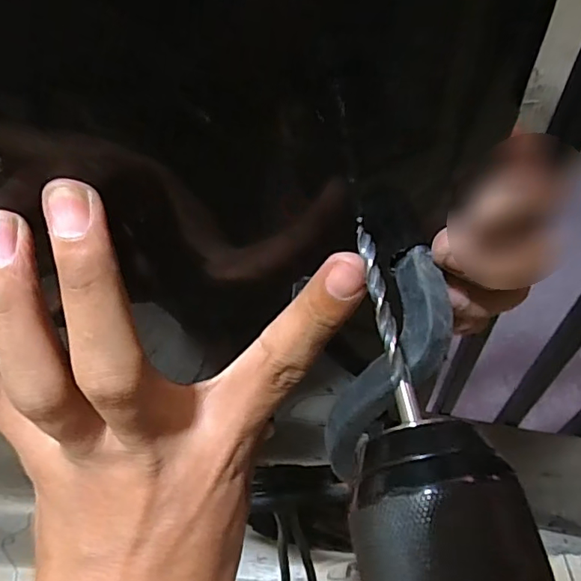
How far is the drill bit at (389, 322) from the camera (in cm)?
14.6
